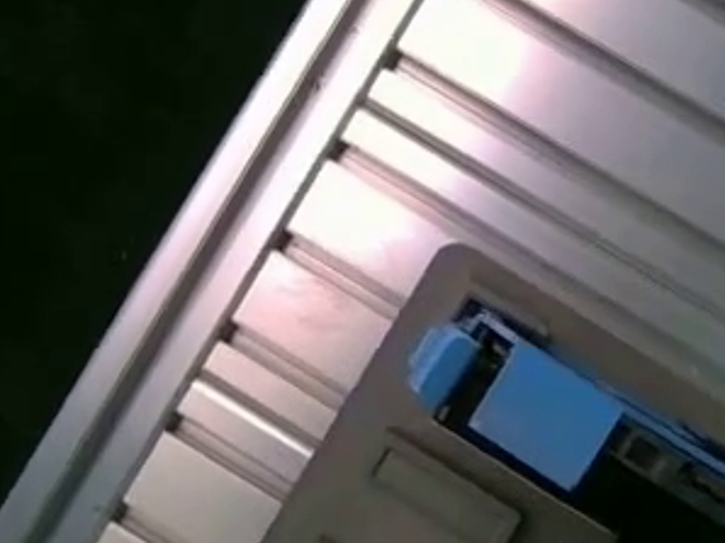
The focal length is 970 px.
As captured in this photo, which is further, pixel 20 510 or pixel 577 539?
pixel 20 510

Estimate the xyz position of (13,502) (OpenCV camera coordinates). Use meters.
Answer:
(-0.130, 0.087, 0.381)

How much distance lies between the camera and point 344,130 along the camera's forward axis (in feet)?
1.200

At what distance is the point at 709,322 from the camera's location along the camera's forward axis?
13.62 inches

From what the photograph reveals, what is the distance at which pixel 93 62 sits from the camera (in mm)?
1220

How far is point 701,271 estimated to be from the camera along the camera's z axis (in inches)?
13.62

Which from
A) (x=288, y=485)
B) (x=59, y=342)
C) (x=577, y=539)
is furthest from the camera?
(x=59, y=342)

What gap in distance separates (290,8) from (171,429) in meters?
0.893

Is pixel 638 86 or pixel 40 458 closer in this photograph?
pixel 638 86

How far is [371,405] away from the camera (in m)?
0.355

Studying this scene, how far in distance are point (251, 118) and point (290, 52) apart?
29mm

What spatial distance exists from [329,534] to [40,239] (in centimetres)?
96.3

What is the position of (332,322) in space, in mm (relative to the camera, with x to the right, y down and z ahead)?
(-10, 19, 365)

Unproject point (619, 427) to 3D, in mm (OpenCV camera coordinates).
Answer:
(54, 33, 201)

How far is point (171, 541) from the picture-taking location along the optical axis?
377 mm

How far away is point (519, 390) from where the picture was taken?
7.83 inches

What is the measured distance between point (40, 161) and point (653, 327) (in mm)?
1025

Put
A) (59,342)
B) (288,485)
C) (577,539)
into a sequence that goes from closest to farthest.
(577,539), (288,485), (59,342)

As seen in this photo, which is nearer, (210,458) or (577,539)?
(577,539)

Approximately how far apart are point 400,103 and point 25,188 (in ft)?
3.180

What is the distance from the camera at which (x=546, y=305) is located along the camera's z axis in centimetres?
34.7

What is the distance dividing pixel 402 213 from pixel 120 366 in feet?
0.395

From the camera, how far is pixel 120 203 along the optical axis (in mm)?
1216
